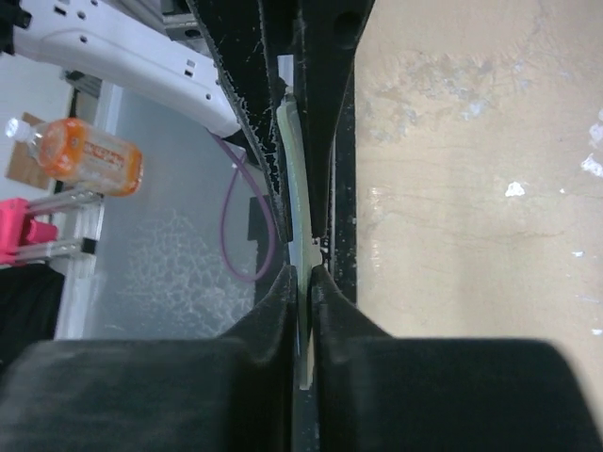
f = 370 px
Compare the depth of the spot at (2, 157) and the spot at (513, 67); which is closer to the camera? spot at (513, 67)
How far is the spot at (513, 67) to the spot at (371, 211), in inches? 9.0
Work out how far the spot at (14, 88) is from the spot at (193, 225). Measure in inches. 101.7
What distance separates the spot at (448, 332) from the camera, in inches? 15.3
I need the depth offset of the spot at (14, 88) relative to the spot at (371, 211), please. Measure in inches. 73.8
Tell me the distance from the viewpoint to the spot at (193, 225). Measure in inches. 23.8
